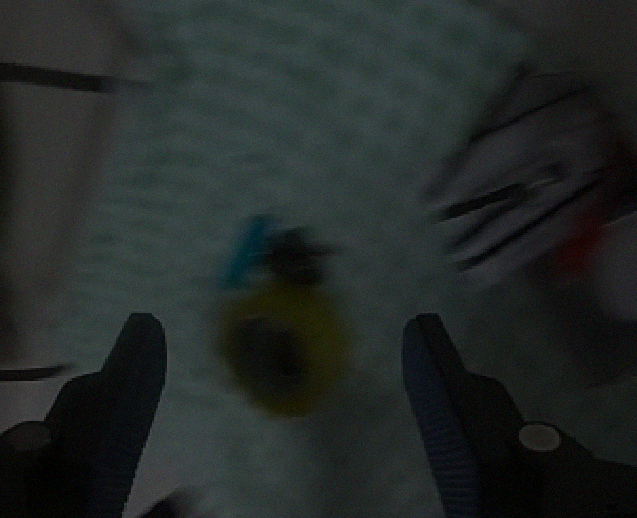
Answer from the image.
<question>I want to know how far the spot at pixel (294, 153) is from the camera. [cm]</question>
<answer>46.6 centimetres from the camera.</answer>
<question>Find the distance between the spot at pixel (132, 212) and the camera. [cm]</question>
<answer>It's about 56.3 centimetres away.</answer>
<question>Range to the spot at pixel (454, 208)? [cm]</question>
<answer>That's 26.7 centimetres.</answer>
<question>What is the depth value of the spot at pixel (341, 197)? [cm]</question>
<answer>Depth: 45.4 centimetres.</answer>
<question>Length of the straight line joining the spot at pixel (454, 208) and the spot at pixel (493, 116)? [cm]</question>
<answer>The distance is about 5.2 centimetres.</answer>
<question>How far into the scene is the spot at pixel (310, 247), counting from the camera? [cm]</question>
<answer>The depth is 48.0 centimetres.</answer>
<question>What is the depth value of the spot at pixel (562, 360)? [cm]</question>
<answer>The depth is 39.1 centimetres.</answer>
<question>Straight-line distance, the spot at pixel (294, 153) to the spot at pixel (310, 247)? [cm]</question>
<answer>Around 7.9 centimetres, point to point.</answer>
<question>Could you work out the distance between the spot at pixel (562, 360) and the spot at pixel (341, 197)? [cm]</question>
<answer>Approximately 21.6 centimetres.</answer>
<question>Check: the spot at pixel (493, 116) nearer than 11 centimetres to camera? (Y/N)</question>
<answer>N</answer>
